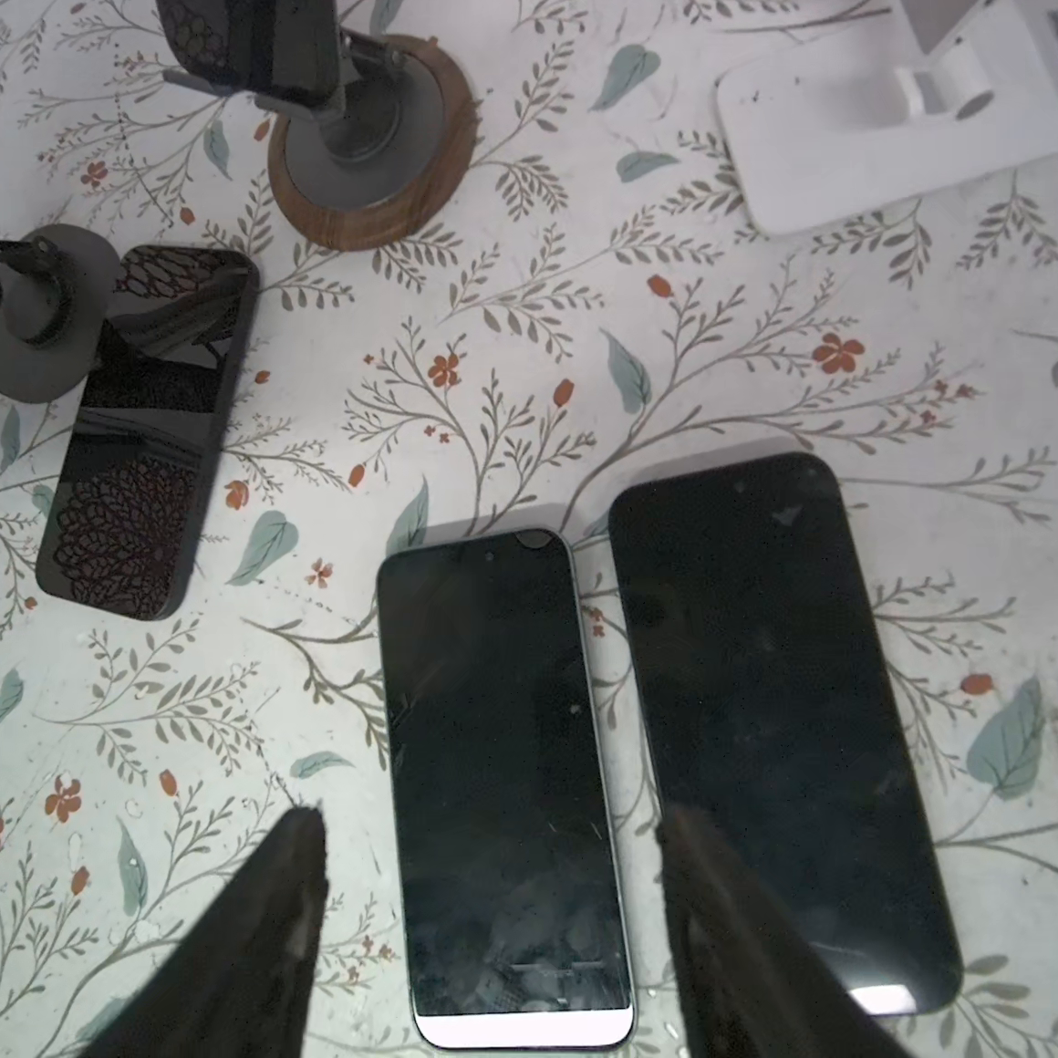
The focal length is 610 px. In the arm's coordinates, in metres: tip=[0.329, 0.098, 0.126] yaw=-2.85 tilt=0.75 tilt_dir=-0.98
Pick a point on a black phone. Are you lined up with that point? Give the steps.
Black phone: at (174, 337)
Where the gripper would land, going straight down: (574, 747)
Offset right in the picture ≈ -0.167 m
Offset up in the picture ≈ 0.150 m
Picture right, in the arm's axes = (cos(yaw), sin(yaw)) = (cos(-2.85), sin(-2.85)) = (-0.958, -0.287)
Picture up, in the arm's axes = (-sin(yaw), cos(yaw)) = (0.287, -0.958)
Move = offset right · picture right + offset up · picture up = -0.167 · (-0.958, -0.287) + 0.150 · (0.287, -0.958) = (0.203, -0.096) m
Goal = tip + move = (0.329, 0.098) + (0.203, -0.096) = (0.532, 0.002) m
Distance to move = √(0.203² + (-0.096)²) = 0.225 m
Lined up (within 0.02 m)? 0.225 ≥ 0.02, so no
